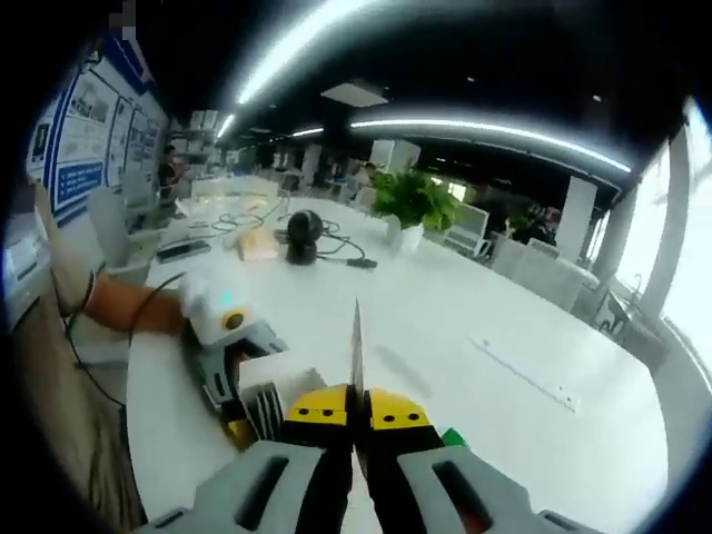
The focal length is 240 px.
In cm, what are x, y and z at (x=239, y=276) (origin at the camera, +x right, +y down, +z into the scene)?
(-29.1, 0.6, 47.9)

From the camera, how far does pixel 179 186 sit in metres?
2.479

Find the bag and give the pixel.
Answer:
(356, 338)

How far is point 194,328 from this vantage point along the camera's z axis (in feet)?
0.636

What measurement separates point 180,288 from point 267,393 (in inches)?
5.26

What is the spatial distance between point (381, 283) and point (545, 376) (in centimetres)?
45.6

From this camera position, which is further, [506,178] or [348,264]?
[506,178]

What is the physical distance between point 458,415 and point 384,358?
146mm

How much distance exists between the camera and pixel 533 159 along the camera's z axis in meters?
3.175

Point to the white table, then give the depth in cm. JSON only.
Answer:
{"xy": [478, 388], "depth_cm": 31.1}

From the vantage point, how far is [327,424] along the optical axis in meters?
0.071

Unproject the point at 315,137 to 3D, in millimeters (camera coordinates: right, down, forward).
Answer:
(-1183, -3067, 4566)

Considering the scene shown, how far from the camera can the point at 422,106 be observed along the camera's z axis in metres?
2.997

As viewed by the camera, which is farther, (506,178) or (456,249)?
(506,178)

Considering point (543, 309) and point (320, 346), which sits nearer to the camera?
point (320, 346)

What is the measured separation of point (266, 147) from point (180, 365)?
18.166ft

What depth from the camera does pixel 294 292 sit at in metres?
0.475

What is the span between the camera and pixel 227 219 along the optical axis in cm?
86.3

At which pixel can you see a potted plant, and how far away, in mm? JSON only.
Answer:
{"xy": [412, 203], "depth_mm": 776}

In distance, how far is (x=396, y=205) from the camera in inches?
31.25

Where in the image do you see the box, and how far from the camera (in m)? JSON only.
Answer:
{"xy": [272, 393], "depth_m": 0.177}
